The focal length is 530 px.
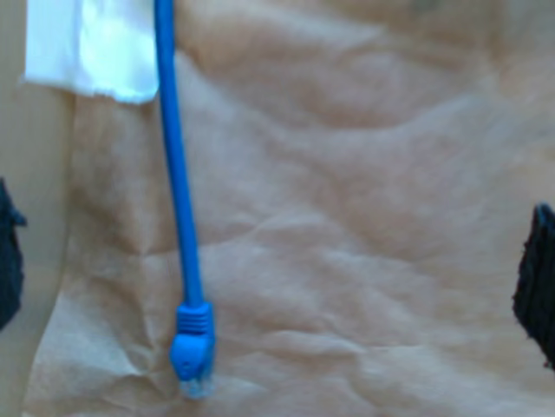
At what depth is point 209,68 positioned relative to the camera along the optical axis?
23.1 centimetres

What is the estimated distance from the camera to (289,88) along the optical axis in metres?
0.229

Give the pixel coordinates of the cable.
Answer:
[178,175]
